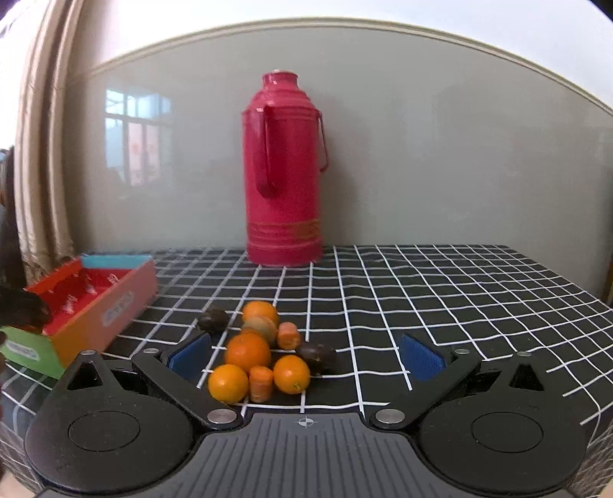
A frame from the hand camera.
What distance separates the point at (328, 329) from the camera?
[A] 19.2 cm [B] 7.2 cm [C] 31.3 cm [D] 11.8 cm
C
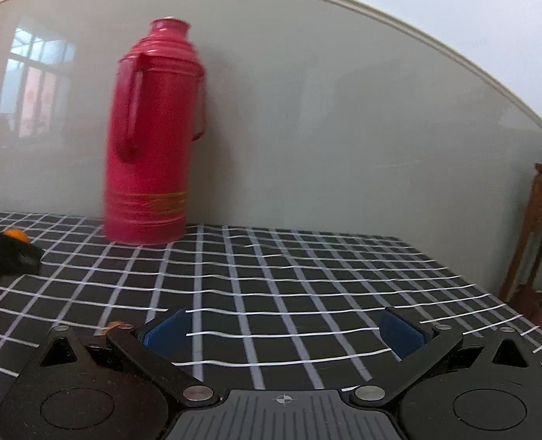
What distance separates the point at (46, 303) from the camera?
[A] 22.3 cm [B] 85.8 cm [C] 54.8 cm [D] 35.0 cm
A
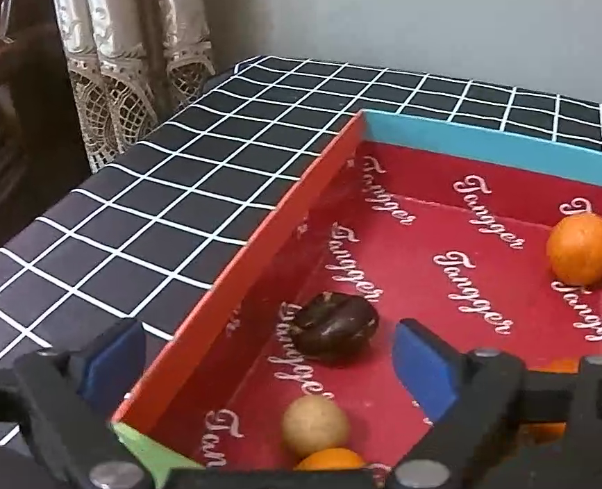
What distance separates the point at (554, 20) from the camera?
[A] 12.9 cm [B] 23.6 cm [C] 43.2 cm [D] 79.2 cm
C
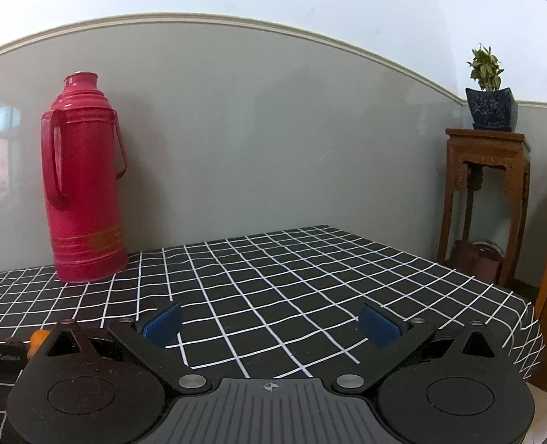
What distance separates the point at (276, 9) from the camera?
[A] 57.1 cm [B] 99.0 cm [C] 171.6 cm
A
